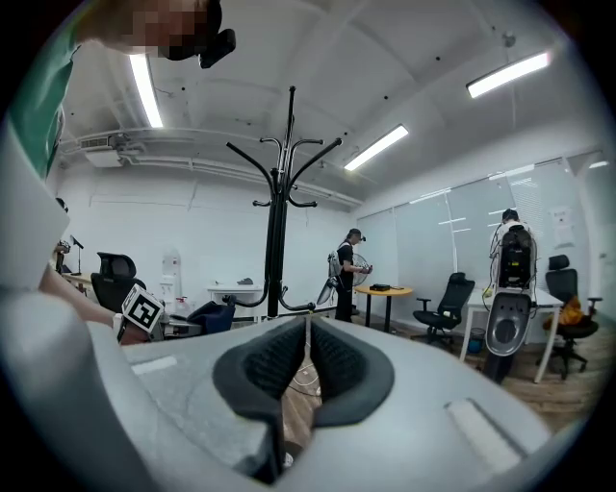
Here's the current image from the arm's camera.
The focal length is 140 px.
Along the camera's viewing axis, the coat rack @ <277, 221> is 0.42 m out.
From the viewpoint of this photo, the point at <229, 258> is 2.49 m away.
When the point at <329, 142> and the point at <230, 139> are compared by distance to the camera, the closer is the point at <230, 139>.
The distance from the point at <230, 139> to the point at <329, 142> is 2.11 m.
The straight-line distance between the coat rack @ <277, 221> and the point at <225, 207> is 2.72 m.
Of the point at <275, 156> and the point at <209, 231>, the more distant from the viewpoint is the point at <275, 156>.
